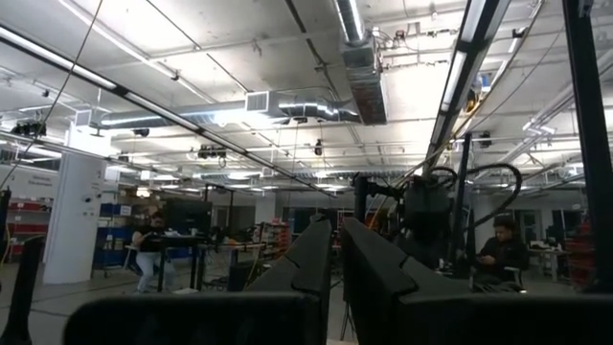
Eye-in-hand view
| the spot at (533, 160)-the spot at (68, 62) closer to camera | the spot at (68, 62) |
| the spot at (480, 315) z-depth | 0.1 feet |
| the spot at (29, 49) to the spot at (533, 160) dist | 19.7 feet |
| the spot at (114, 212) observed depth | 15.6 feet |
| measured depth of the spot at (29, 49) | 8.2 feet |
| the spot at (237, 95) camera depth | 11.5 feet |
| depth of the spot at (160, 242) | 13.2 feet |
